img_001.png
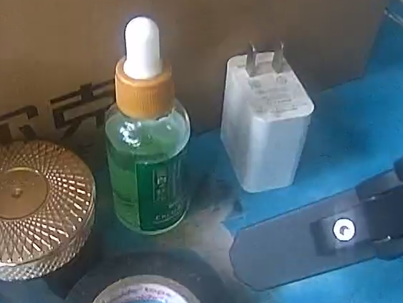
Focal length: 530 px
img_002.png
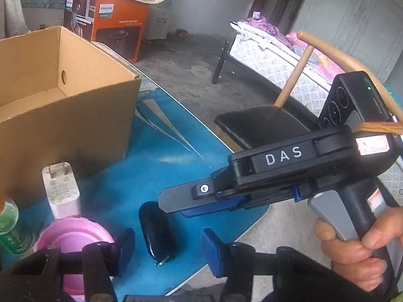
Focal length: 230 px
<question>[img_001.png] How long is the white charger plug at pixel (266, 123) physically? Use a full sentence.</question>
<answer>The longest measurement of the white charger plug at pixel (266, 123) is around 7 centimetres.</answer>
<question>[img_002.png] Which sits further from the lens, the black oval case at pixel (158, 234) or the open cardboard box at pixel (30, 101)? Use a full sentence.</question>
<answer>Measured from the camera, the farther of the open cardboard box at pixel (30, 101) and the black oval case at pixel (158, 234) is the open cardboard box.</answer>
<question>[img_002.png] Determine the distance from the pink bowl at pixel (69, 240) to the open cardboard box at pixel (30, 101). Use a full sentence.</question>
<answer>The distance from the pink bowl at pixel (69, 240) to the open cardboard box at pixel (30, 101) is 25 centimetres.</answer>
